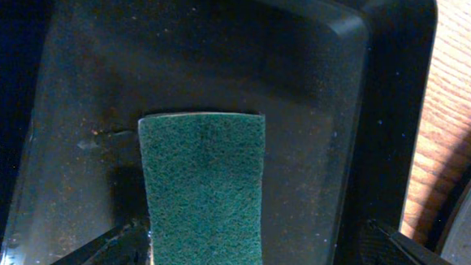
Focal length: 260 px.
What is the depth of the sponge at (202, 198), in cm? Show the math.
True size ≈ 5.7 cm
Endpoints: (147, 198), (261, 198)
Size in pixels = 261 - 147 = 114 px
Distance = focal length * true size / size in pixels = 260 * 5.7 / 114 = 13.0 cm
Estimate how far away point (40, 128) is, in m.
0.122
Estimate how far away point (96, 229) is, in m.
0.130
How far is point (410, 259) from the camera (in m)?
0.071
